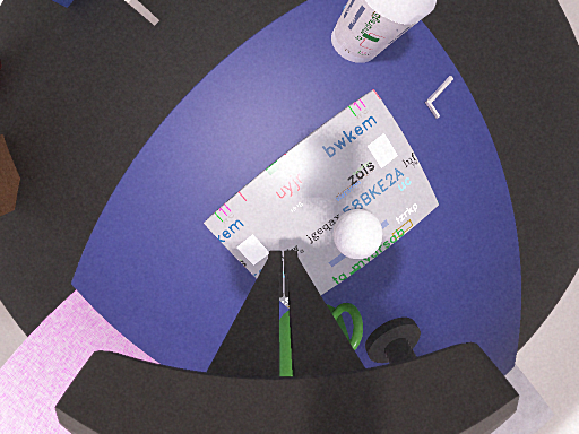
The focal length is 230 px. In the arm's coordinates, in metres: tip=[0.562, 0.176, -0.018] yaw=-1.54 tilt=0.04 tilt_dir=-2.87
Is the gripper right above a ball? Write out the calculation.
Ball: at (357, 233)
Going straight down, the gripper lands at: (282, 237)
Gap right in the image ≈ 0.058 m
Gap up in the image ≈ 0.017 m
Image right, in the arm's axes = (cos(yaw), sin(yaw)) = (cos(-1.54), sin(-1.54)) = (0.031, -1.000)
Image up, in the arm's axes = (-sin(yaw), cos(yaw)) = (1.000, 0.031)
Move = gap right * image right + gap up * image up = 0.058 * (0.031, -1.000) + 0.017 * (1.000, 0.031) = (0.019, -0.057) m
New position = tip + move = (0.562, 0.176) + (0.019, -0.057) = (0.581, 0.119) m
Distance to move = sqrt(0.019^2 + (-0.057)^2) = 0.060 m
Lined up (within 0.02 m)? 0.060 >= 0.02, so no
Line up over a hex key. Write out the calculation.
Hex key: at (435, 95)
Going straight down, the gripper lands at: (282, 237)
Gap right in the image ≈ 0.172 m
Gap up in the image ≈ 0.152 m
Image right, in the arm's axes = (cos(yaw), sin(yaw)) = (cos(-1.54), sin(-1.54)) = (0.031, -1.000)
Image up, in the arm's axes = (-sin(yaw), cos(yaw)) = (1.000, 0.031)
Move = gap right * image right + gap up * image up = 0.172 * (0.031, -1.000) + 0.152 * (1.000, 0.031) = (0.157, -0.167) m
New position = tip + move = (0.562, 0.176) + (0.157, -0.167) = (0.719, 0.009) m
Distance to move = sqrt(0.157^2 + (-0.167)^2) = 0.229 m
Lined up before moving (within 0.02 m)? 0.229 >= 0.02, so no
